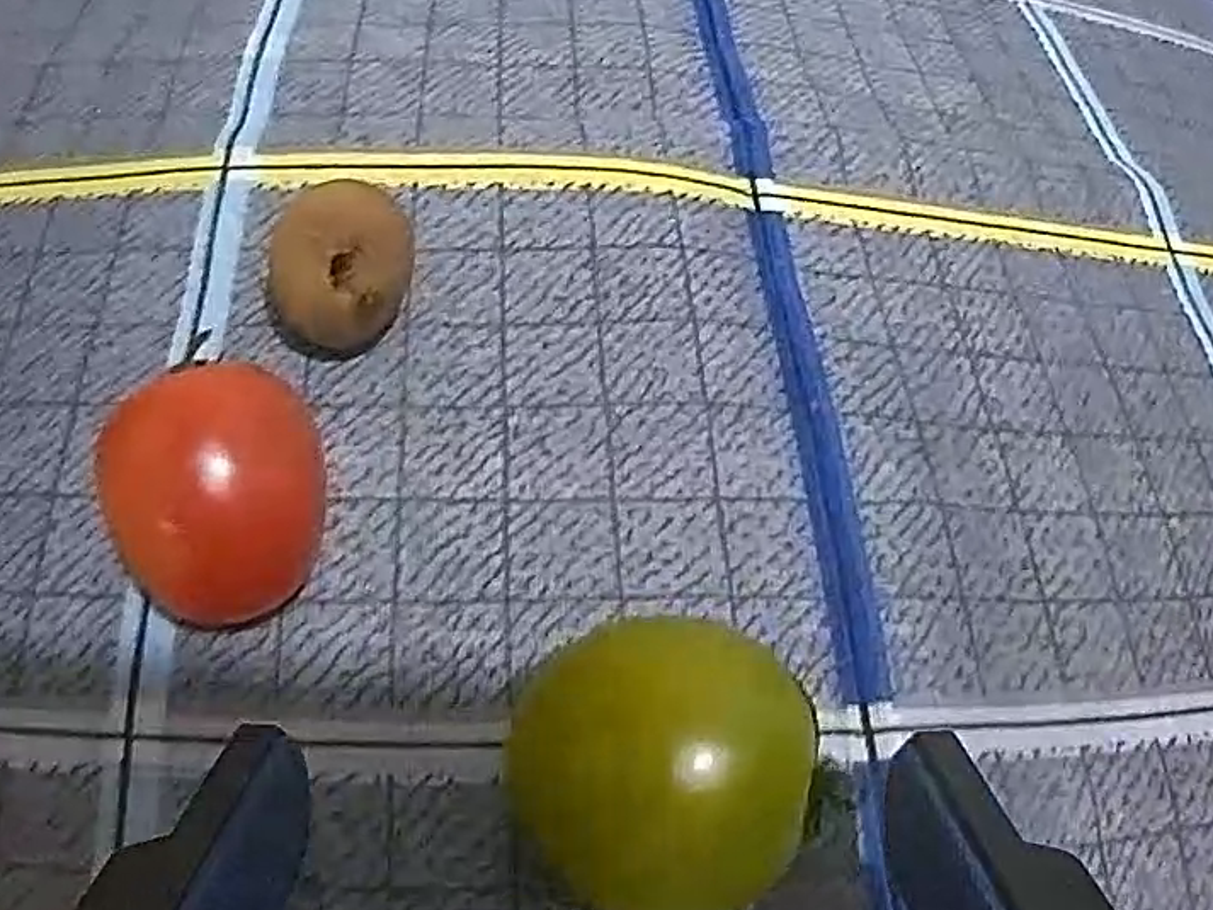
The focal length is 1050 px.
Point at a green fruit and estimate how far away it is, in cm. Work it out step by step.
Position in the image: (657, 771)
Edge pixels: (509, 745), (808, 791)
Apparent size = sqrt((808 - 509)**2 + (791 - 745)**2) = 303 px
True size ~ 3.3 cm
Depth = focal length * true size / apparent size = 1050 * 3.3 / 303 = 11.4 cm
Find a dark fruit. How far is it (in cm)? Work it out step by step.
Position in the image: (335, 249)
Edge pixels: (339, 181), (339, 356)
Apparent size = 356 - 181 = 175 px
True size ~ 2.8 cm
Depth = focal length * true size / apparent size = 1050 * 2.8 / 175 = 16.8 cm
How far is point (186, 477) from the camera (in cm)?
12.2
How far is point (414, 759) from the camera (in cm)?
13.4
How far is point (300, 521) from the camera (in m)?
0.130
